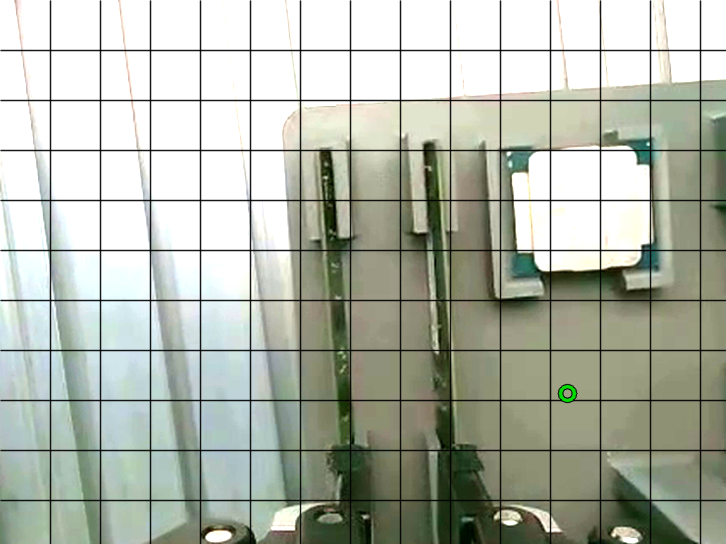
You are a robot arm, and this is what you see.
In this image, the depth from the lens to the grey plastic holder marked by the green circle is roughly 25.1 cm.
